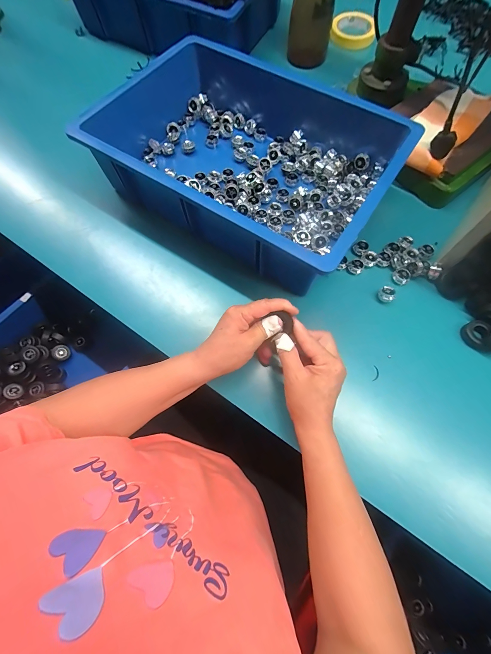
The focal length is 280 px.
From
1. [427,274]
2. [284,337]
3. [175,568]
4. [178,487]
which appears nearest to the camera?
[175,568]

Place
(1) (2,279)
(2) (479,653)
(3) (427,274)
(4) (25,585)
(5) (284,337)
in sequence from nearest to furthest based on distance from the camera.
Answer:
1. (4) (25,585)
2. (5) (284,337)
3. (3) (427,274)
4. (2) (479,653)
5. (1) (2,279)

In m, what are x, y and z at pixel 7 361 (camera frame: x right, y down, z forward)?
(-0.526, 0.076, 0.622)

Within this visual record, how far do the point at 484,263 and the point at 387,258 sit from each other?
0.14m

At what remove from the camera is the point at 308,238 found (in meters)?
0.43

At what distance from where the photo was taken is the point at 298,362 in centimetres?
32.6

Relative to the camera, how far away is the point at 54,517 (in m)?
0.19

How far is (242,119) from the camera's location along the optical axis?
57.3cm

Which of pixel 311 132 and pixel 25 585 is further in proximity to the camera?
pixel 311 132

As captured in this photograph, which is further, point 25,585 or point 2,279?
point 2,279

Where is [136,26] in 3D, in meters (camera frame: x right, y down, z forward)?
(-0.270, -0.749, 0.699)

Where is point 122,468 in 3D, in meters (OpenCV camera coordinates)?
(-0.109, 0.126, 0.250)

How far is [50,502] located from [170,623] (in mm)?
109

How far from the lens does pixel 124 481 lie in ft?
0.77

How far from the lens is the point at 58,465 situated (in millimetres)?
227

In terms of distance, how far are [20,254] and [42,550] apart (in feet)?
3.96

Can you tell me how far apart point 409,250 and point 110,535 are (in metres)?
0.52

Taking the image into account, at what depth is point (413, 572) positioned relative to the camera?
19.71 inches

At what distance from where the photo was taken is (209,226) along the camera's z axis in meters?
0.44

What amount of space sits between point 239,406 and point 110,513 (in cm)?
20.0

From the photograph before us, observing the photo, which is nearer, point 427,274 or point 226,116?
point 427,274

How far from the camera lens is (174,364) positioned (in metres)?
0.34

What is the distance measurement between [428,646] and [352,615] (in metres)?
0.44
